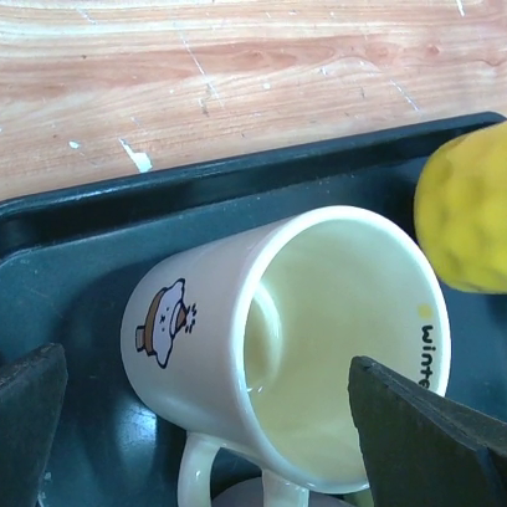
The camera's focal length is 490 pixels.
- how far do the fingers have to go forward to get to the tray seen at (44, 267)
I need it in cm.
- ~4.9 cm.
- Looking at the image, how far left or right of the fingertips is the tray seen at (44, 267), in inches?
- 2.5 in to the left.
